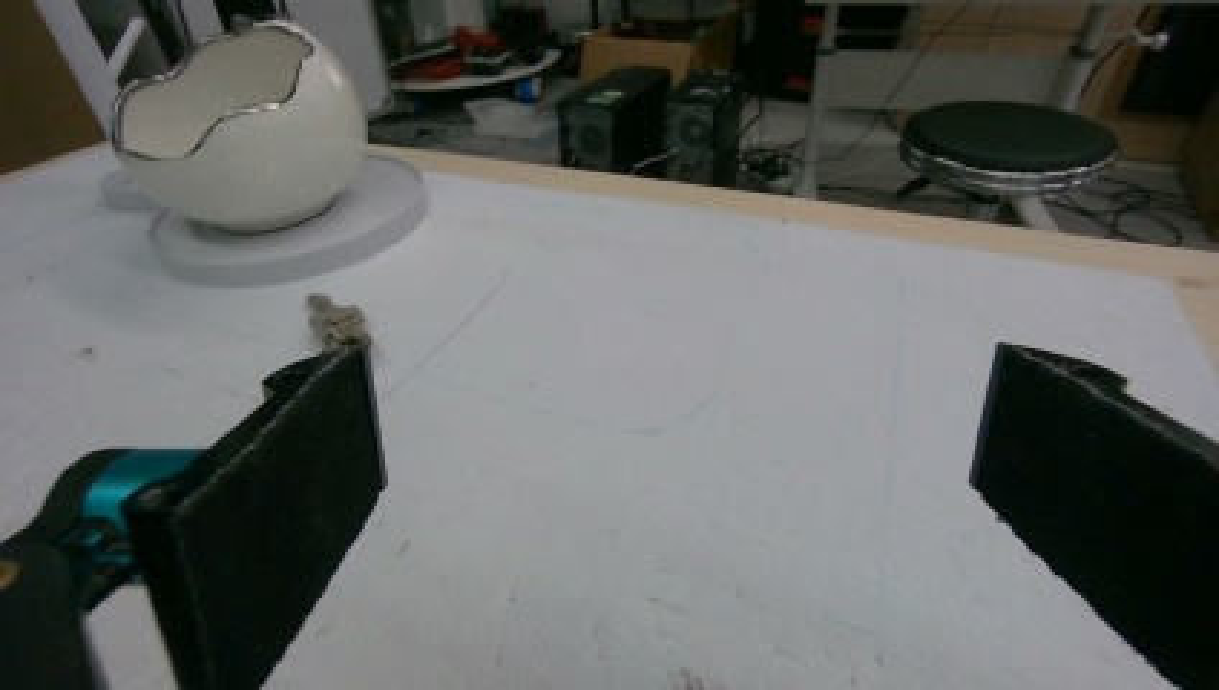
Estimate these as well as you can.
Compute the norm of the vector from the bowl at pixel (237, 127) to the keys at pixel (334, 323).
About 11.6cm.
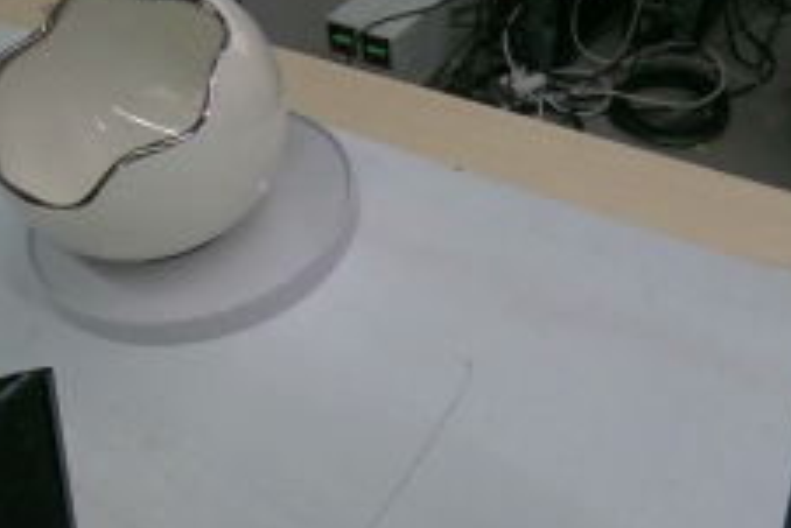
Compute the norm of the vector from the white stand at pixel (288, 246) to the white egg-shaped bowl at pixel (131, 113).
About 11.2cm.
